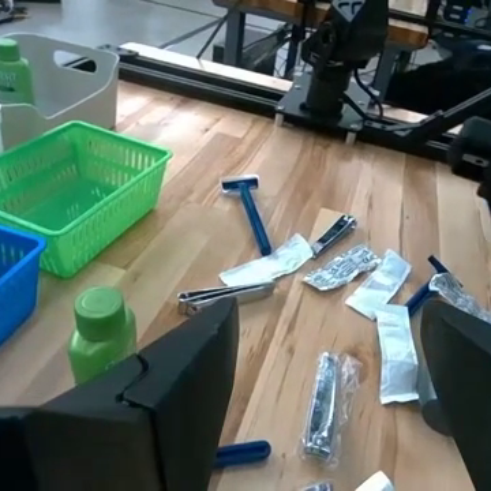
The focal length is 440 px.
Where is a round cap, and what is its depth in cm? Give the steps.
Position in the image: (100, 306)
Endpoints: (100, 287), (100, 340)
Apparent size = 340 - 287 = 53 px
Actual size ~ 2.5 cm
Distance from the camera = focal length * actual size / apparent size = 440 * 2.5 / 53 = 20.8 cm
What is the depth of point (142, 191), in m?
0.393
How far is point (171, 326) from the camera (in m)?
0.326
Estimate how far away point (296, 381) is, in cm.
30.6
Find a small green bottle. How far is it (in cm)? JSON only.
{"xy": [8, 66], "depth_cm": 46.1}
